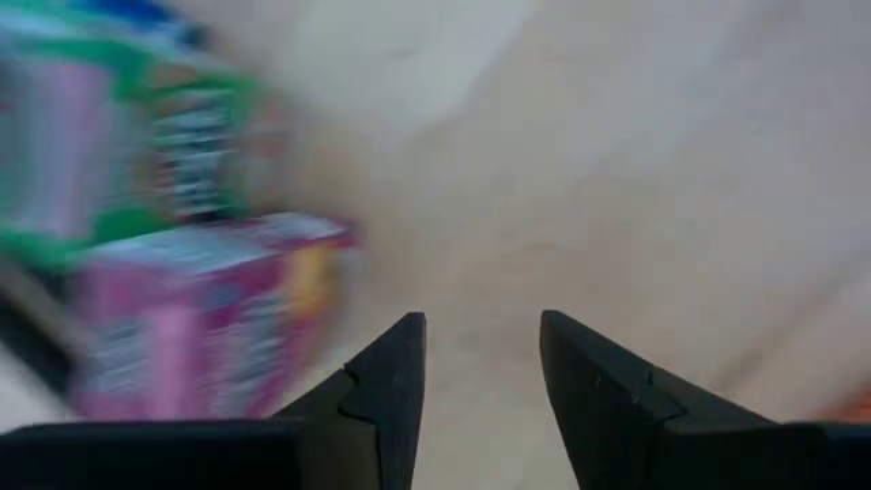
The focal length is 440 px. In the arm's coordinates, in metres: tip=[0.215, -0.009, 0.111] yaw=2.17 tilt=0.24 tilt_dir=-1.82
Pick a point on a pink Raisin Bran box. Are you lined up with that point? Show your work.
Pink Raisin Bran box: pixel (188, 355)
Where the gripper would land: (498, 247)
Error right in the picture: about -0.086 m
Error up in the picture: about -0.016 m
Picture right, in the arm's axes = (cos(yaw), sin(yaw)) = (cos(2.17), sin(2.17)) = (-0.564, 0.826)
Picture up, in the arm's axes = (-sin(yaw), cos(yaw)) = (-0.826, -0.564)
Move = error right * picture right + error up * picture up = -0.086 * (-0.564, 0.826) + (-0.016) * (-0.826, -0.564) = (0.062, -0.062) m
Target = tip + move = (0.215, -0.009) + (0.062, -0.062) = (0.277, -0.071) m
Length of the move = sqrt(0.062^2 + (-0.062)^2) = 0.088 m
Lined up (within 0.02 m)? 0.088 >= 0.02, so no
